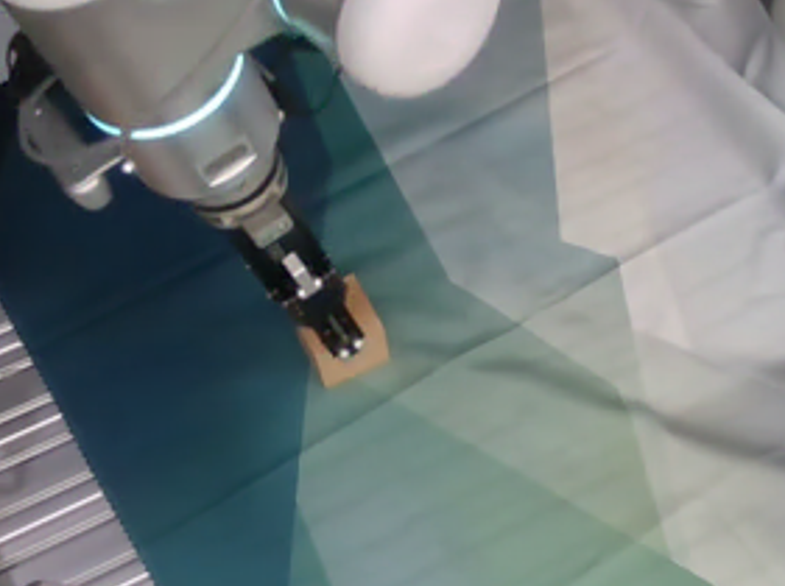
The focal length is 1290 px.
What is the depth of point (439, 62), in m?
0.675
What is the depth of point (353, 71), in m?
0.663
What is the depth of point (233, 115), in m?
0.757
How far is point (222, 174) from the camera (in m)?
0.782
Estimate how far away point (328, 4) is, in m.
0.645
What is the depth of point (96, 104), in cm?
71.2
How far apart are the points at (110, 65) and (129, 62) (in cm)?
1.0
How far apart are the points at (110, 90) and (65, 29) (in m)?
0.050
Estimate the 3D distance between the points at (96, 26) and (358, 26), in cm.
13.6
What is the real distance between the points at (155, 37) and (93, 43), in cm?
3.1
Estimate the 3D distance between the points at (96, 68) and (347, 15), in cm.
14.6
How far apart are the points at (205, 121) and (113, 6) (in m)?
0.110
